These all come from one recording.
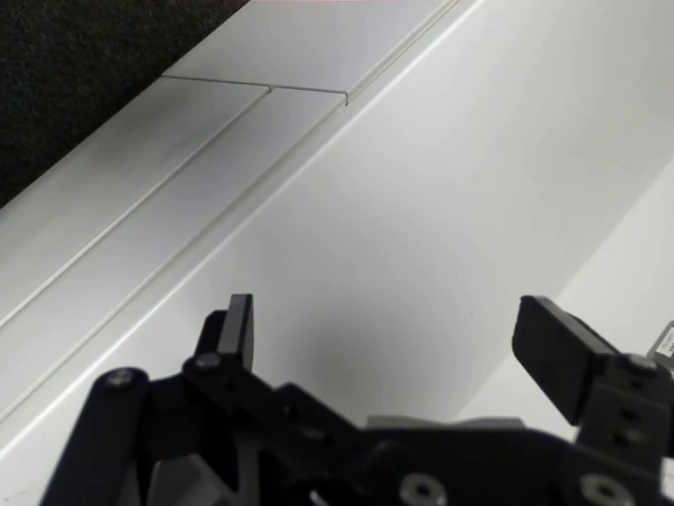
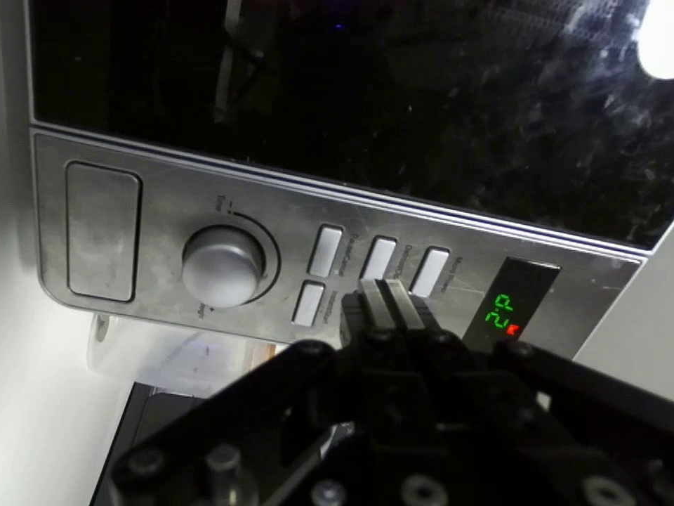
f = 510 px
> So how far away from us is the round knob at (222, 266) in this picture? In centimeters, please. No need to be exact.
19
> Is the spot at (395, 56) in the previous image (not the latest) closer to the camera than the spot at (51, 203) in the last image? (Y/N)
N
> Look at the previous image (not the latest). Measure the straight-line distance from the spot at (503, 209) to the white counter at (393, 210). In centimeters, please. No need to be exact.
21
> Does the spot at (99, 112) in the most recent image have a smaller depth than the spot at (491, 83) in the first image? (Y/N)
Y
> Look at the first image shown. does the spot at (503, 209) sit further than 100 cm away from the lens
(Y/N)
N
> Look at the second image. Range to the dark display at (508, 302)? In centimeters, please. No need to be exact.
22
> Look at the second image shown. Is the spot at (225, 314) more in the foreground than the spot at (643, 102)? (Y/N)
N
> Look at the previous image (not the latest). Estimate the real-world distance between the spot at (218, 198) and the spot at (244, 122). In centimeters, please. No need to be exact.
18
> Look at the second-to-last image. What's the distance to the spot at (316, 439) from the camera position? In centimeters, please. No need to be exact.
9
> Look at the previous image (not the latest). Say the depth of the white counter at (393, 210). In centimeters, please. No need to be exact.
64
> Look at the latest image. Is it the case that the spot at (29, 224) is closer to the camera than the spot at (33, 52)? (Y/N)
N
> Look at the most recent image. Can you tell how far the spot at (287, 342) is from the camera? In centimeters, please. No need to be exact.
23
